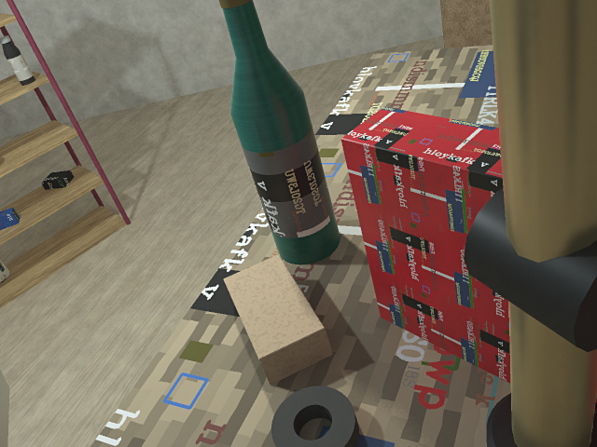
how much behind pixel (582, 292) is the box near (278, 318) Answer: 27.9 cm.
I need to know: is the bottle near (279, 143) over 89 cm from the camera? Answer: No.
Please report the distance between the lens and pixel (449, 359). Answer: 48.3 cm.
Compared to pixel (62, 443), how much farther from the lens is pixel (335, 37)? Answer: 143.6 cm.
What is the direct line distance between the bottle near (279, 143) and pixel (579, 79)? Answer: 36.2 cm.
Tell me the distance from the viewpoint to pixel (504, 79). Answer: 21.5 cm.
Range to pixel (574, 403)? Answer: 31.5 cm.
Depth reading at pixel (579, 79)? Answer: 19.7 cm.
